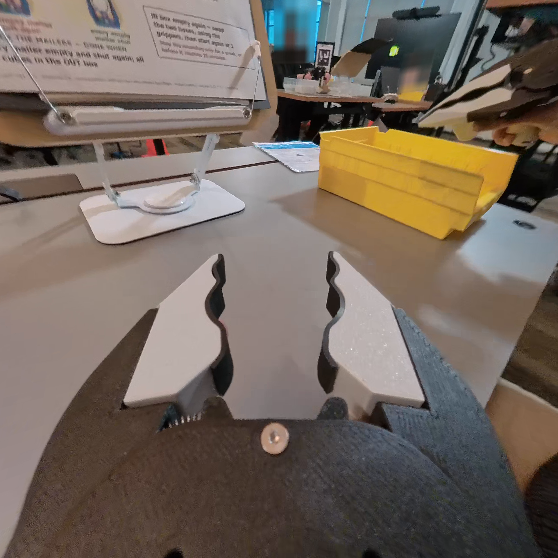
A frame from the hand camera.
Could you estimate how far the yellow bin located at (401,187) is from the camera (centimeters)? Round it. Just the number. 38
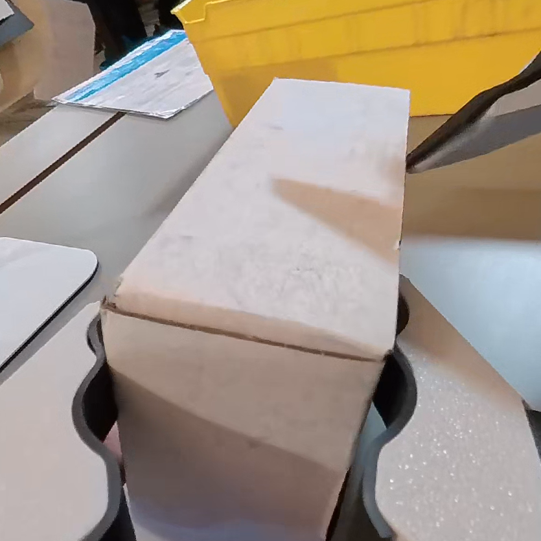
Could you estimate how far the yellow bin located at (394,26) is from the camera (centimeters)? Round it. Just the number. 37
